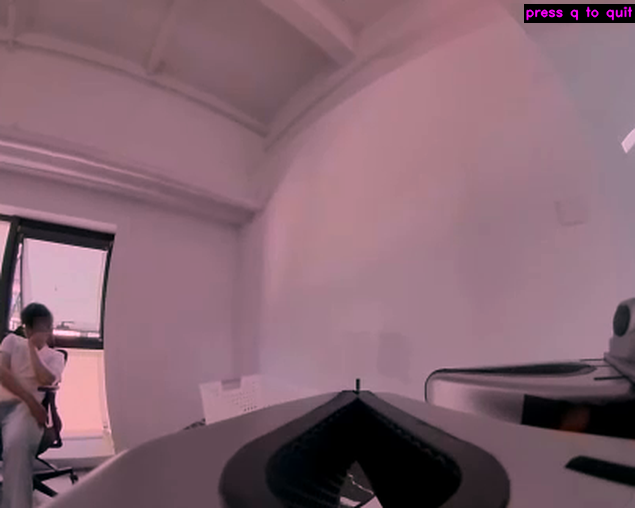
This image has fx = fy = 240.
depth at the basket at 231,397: 74.4 centimeters
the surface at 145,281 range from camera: 162.0 centimeters
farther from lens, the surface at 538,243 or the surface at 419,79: the surface at 419,79
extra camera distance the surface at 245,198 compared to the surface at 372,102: 58.4 centimeters
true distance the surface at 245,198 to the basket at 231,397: 139.9 centimeters
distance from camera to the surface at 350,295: 107.3 centimeters
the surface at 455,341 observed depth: 68.5 centimeters
